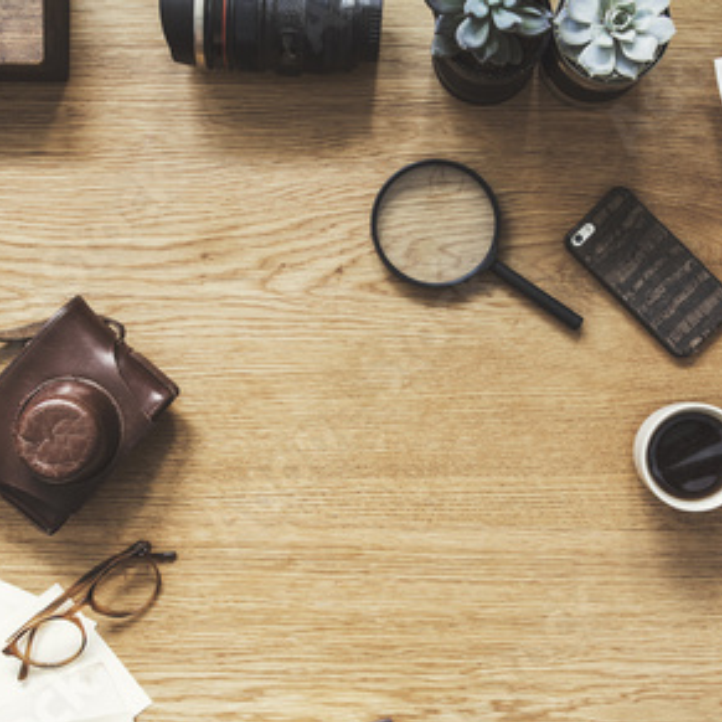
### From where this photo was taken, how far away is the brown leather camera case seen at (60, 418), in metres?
0.823

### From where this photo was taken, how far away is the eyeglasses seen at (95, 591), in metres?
0.883

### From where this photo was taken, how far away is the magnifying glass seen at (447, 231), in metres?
0.881

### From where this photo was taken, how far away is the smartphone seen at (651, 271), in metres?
0.884

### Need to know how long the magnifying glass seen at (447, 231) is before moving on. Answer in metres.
0.181

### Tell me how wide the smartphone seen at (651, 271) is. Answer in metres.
0.062

